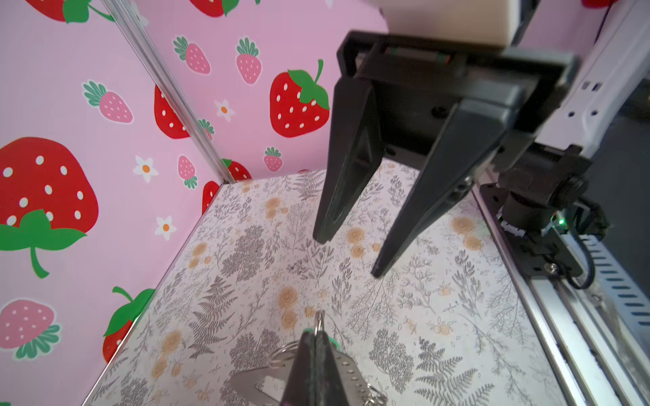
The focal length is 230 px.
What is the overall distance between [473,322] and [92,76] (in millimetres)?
835

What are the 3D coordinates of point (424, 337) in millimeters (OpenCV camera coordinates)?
(160, 169, 330)

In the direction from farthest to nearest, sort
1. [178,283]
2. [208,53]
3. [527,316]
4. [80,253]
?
[208,53], [178,283], [80,253], [527,316]

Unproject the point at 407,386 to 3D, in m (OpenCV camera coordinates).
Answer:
(0.122, 0.214, 0.300)

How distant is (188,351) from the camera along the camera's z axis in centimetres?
41.7

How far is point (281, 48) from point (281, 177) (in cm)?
31.9

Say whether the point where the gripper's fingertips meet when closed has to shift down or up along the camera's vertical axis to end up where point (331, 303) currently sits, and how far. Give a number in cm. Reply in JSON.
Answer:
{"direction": "down", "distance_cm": 9.9}

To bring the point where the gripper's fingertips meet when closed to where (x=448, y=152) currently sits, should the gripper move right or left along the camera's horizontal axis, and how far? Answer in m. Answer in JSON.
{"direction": "right", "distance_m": 0.054}

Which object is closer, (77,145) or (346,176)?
(346,176)

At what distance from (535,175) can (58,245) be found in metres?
0.79

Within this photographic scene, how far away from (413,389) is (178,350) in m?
0.41

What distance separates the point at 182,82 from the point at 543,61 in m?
0.78

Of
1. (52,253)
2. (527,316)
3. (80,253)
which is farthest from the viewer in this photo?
(80,253)

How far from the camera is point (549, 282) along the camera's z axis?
0.33 m

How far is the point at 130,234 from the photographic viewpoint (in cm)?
53.2

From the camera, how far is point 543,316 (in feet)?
1.03

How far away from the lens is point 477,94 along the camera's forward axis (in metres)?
0.09

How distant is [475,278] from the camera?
365mm

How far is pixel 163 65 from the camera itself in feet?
2.00

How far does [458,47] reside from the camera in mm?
96

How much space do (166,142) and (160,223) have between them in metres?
0.21

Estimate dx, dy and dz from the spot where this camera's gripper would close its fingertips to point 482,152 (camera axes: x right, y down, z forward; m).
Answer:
(0.064, -0.072, -0.009)

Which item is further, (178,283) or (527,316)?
(178,283)

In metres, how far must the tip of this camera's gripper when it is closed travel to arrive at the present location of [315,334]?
0.008

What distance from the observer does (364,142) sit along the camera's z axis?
123mm

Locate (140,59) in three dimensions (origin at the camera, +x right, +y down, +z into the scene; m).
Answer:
(-0.449, -0.372, 0.584)

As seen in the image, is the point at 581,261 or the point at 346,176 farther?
the point at 581,261
